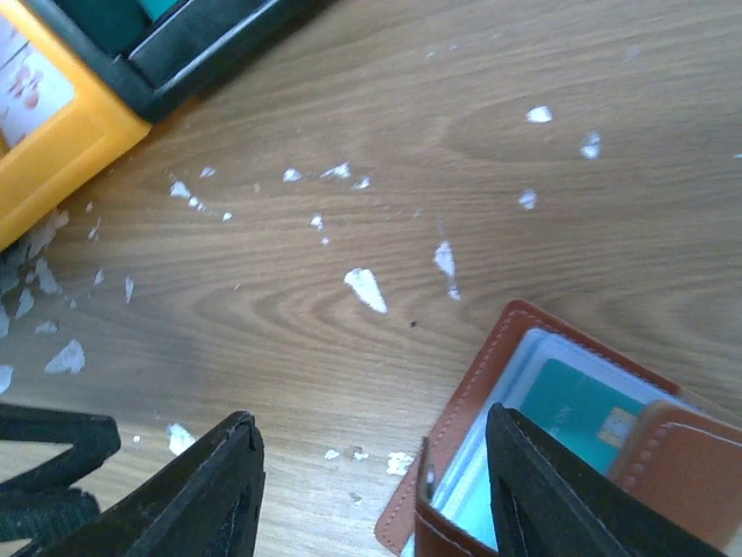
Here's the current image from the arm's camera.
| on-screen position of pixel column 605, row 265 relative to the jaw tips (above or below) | above |
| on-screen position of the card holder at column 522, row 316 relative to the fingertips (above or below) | above |
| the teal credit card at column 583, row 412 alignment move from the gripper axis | 6.4 cm right / 2.6 cm down |
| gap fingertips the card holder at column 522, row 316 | 8.5 cm |
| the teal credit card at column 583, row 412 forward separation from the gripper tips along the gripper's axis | 3.5 cm |
